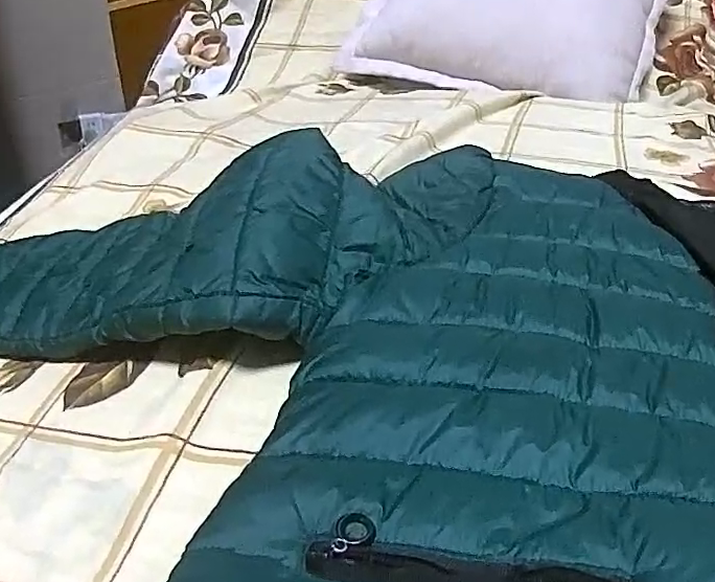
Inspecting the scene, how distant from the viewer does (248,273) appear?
0.33m

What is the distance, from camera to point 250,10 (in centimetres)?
95.1

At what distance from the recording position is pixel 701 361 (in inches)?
10.96

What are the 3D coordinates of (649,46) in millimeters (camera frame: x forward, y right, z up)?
(804, 386, 367)

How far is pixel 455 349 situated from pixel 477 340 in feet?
0.04

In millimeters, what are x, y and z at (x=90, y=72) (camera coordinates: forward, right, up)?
(1451, -673, 564)

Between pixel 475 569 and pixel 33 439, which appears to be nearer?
pixel 475 569

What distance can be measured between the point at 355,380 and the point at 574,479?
0.352 ft

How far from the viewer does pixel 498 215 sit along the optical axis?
1.368 ft

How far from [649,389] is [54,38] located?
1635 mm

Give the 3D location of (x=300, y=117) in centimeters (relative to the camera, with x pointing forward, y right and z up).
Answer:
(72.9, -7.0, 20.1)

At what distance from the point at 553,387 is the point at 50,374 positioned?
30.0 cm

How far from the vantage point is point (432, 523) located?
0.22m

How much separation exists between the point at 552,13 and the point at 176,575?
799mm

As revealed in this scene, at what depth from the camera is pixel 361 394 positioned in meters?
0.28

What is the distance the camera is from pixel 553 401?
261 millimetres

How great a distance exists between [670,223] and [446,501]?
27.6 cm

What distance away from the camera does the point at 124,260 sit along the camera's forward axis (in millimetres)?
415

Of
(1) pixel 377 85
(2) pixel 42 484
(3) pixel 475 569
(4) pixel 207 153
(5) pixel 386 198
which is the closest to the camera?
(3) pixel 475 569

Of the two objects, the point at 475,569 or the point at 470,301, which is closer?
the point at 475,569

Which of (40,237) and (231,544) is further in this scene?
(40,237)

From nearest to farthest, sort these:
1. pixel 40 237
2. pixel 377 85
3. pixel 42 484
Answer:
1. pixel 42 484
2. pixel 40 237
3. pixel 377 85

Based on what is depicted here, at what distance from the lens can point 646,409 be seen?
25.2 centimetres
